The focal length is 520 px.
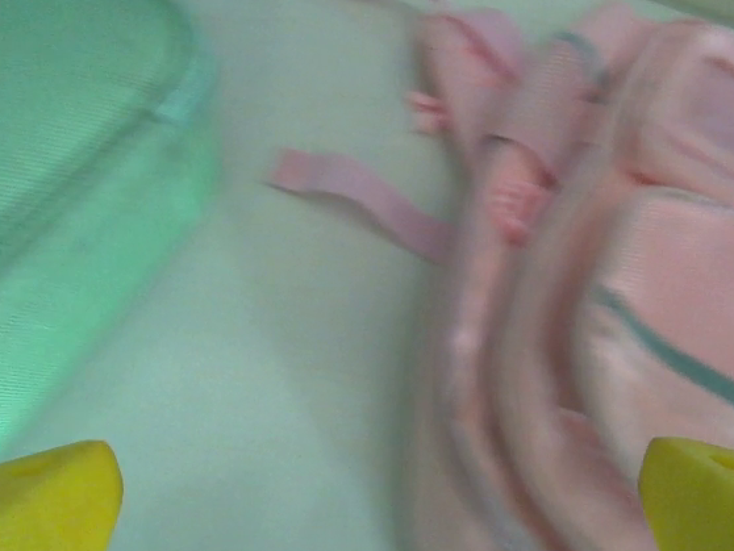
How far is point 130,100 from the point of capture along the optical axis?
17.9cm

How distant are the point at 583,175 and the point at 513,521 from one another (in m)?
0.177

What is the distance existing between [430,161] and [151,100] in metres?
0.171

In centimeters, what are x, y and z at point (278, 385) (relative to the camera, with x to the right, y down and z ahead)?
(-4.1, 5.2, 24.2)

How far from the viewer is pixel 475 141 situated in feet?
0.975

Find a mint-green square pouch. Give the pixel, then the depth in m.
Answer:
(55, 158), 0.166 m

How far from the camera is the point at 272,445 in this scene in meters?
0.231

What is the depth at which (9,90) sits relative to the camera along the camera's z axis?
0.167 metres

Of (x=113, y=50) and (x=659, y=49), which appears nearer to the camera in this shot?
(x=113, y=50)

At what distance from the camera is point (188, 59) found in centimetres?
19.4

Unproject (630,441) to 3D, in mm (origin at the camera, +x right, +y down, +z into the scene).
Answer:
(95, 60, 184)

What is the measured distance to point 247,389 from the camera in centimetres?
23.8

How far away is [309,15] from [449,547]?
0.315 m

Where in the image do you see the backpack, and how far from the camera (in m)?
[659, 263], 0.223 m

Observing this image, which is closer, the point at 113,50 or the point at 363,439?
the point at 113,50

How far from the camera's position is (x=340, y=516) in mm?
227

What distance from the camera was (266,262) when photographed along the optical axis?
26.3 cm

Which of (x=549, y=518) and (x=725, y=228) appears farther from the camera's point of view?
(x=725, y=228)
